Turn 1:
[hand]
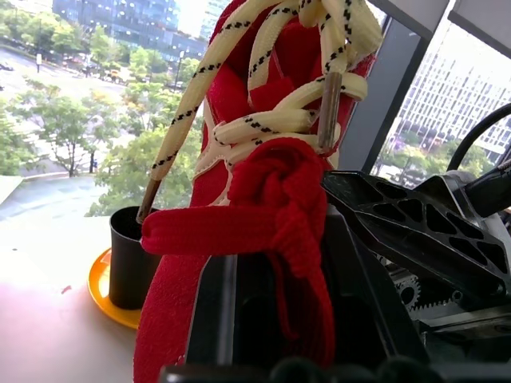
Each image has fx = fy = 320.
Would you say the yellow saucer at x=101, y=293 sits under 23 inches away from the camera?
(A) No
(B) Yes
(B)
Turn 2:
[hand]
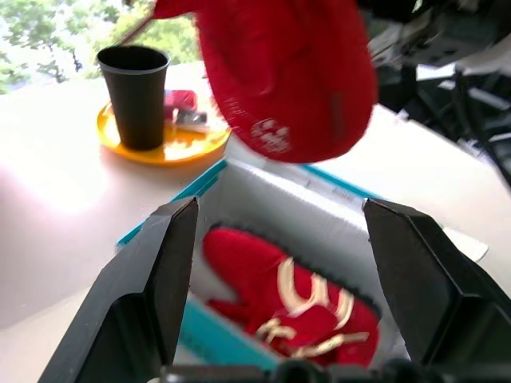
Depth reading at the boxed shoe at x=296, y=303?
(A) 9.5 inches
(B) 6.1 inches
(A)
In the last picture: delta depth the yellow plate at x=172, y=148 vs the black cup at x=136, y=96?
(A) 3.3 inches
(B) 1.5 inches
(A)
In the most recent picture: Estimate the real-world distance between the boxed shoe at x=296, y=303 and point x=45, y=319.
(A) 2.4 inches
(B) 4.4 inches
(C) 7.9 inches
(C)
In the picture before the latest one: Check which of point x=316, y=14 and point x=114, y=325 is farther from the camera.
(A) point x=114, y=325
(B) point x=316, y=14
(A)
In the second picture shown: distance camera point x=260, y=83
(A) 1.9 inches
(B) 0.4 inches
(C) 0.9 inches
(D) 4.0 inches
(D)
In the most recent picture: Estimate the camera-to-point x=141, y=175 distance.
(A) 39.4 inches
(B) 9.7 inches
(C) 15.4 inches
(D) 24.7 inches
(C)
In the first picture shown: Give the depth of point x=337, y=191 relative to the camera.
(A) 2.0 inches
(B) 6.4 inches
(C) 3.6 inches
(C)
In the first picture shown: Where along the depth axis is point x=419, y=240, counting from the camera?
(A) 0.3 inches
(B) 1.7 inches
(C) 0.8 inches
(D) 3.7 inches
(D)
